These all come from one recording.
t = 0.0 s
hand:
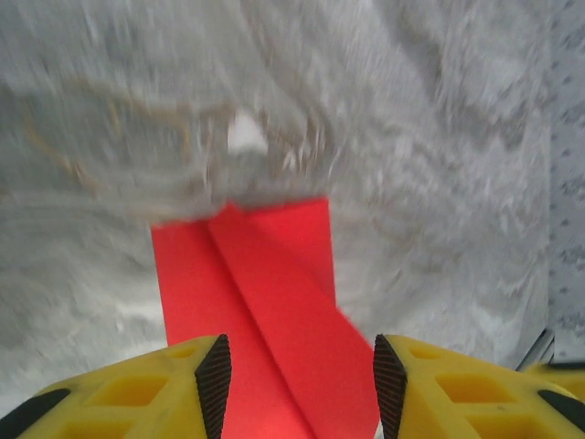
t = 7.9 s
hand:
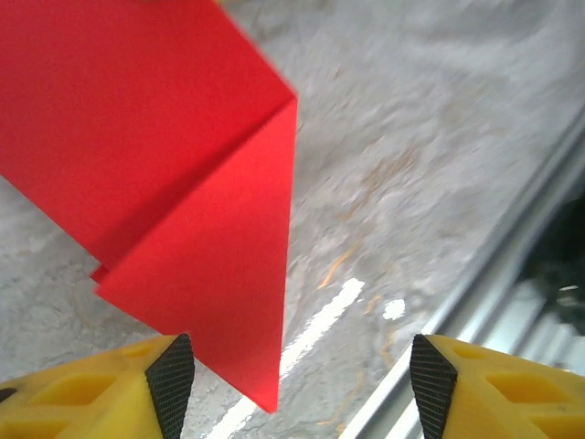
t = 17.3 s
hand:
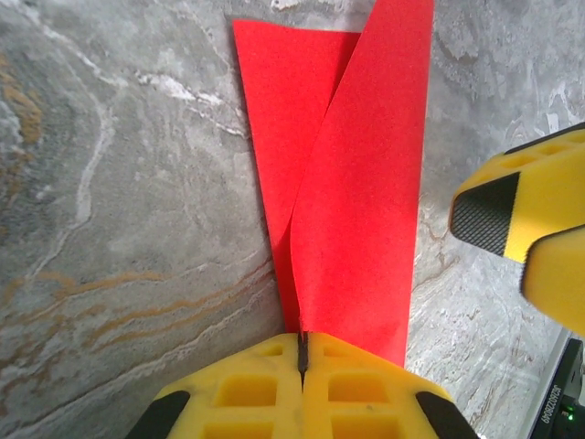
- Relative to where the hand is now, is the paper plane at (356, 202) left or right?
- right
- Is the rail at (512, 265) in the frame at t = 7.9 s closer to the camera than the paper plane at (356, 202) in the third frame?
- no
